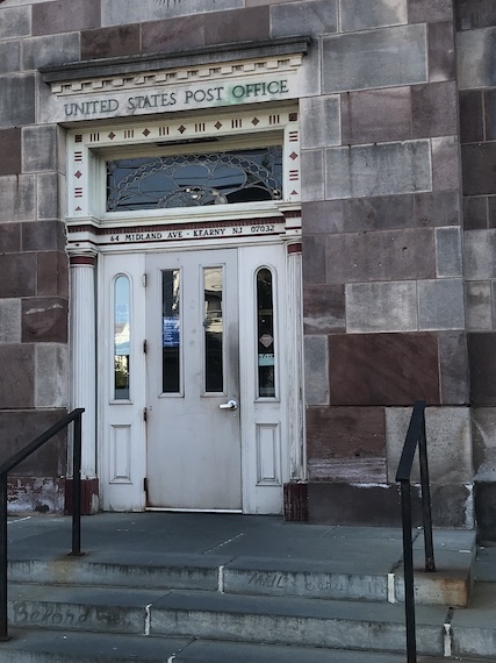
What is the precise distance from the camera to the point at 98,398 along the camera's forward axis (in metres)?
8.58

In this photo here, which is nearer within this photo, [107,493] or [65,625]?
[65,625]

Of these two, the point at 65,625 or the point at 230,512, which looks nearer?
the point at 65,625

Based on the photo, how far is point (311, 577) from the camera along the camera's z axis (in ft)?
18.9

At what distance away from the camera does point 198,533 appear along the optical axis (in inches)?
285

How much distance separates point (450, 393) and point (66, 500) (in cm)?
330

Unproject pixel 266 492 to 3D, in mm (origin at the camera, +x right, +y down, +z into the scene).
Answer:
(151, 1333, 8174)

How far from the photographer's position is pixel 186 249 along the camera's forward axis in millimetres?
8499

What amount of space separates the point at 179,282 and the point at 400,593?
12.3 feet

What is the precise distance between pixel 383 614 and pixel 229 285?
370 cm

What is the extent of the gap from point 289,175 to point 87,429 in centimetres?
280

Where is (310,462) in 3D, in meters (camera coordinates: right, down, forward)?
(0.48, 1.01, 7.64)

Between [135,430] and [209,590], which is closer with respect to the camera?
[209,590]

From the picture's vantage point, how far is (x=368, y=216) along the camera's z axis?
25.1ft

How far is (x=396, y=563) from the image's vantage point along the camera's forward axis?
598cm

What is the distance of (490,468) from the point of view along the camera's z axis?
7.53 m

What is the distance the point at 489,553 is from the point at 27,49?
18.7ft

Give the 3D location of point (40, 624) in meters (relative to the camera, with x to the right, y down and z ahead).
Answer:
(-1.20, 1.69, 5.65)

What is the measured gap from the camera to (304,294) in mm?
7742

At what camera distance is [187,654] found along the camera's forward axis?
5.06m

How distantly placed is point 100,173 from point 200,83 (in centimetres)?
131
